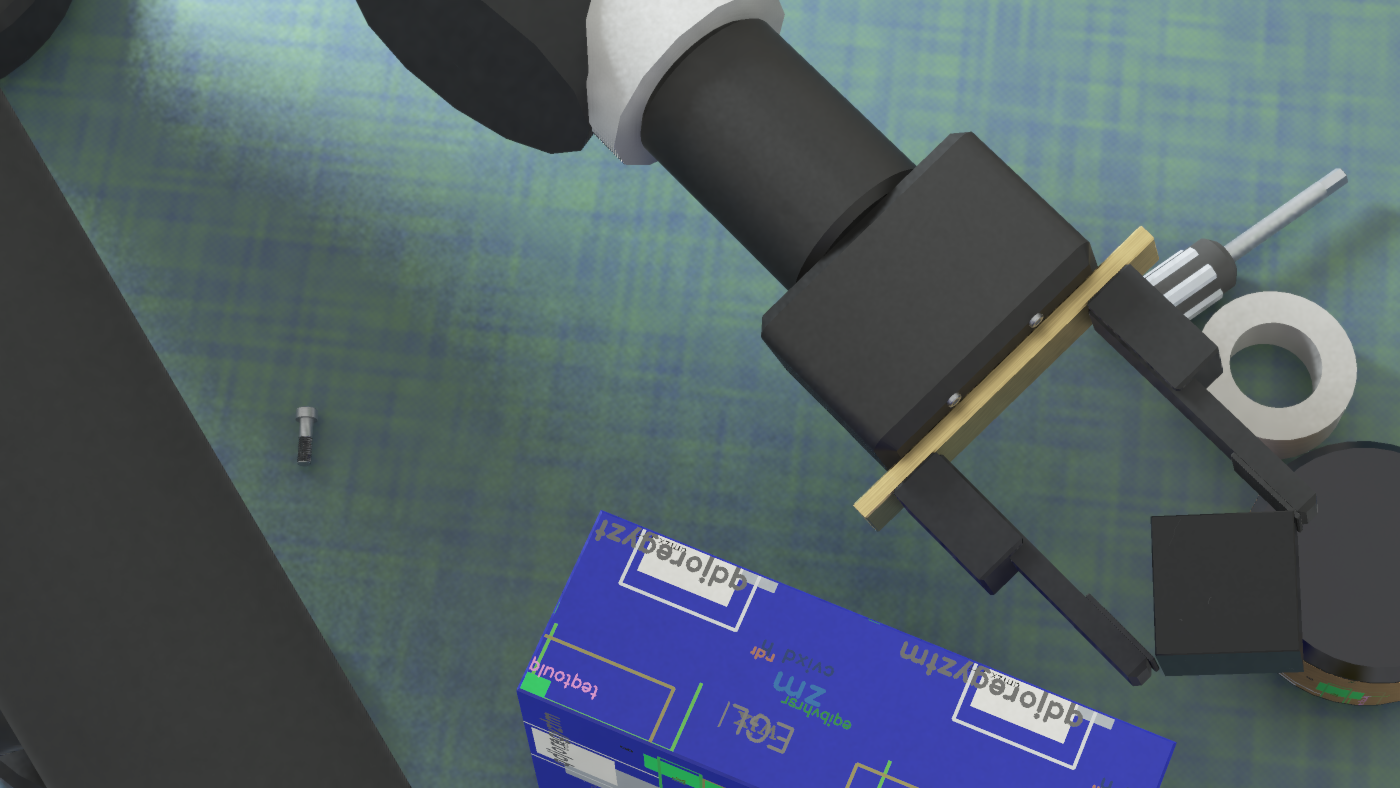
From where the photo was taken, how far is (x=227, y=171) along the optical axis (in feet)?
3.60

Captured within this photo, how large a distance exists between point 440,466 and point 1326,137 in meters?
0.34

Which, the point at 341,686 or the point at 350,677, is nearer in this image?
the point at 341,686

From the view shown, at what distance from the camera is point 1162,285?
3.461 ft

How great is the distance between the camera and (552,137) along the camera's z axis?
982 millimetres

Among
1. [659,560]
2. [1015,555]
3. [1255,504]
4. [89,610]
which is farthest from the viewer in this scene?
[1255,504]

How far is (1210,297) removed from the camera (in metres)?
1.06

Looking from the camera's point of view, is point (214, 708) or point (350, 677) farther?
point (350, 677)

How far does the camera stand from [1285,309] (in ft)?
3.46

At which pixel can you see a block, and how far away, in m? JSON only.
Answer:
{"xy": [1227, 593], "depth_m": 0.866}

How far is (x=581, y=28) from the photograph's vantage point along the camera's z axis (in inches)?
36.90

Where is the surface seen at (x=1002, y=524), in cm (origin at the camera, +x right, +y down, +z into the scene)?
(8.9, 3.8, 89.2)

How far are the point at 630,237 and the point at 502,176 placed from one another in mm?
53

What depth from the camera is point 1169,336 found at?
894mm

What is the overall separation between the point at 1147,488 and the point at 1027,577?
165 mm

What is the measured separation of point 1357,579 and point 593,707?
0.31m

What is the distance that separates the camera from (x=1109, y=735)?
2.659ft

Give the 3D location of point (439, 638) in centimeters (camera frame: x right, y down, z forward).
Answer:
(-8.9, 8.3, 103.1)

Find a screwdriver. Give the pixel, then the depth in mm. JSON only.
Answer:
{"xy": [1215, 262], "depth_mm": 1058}
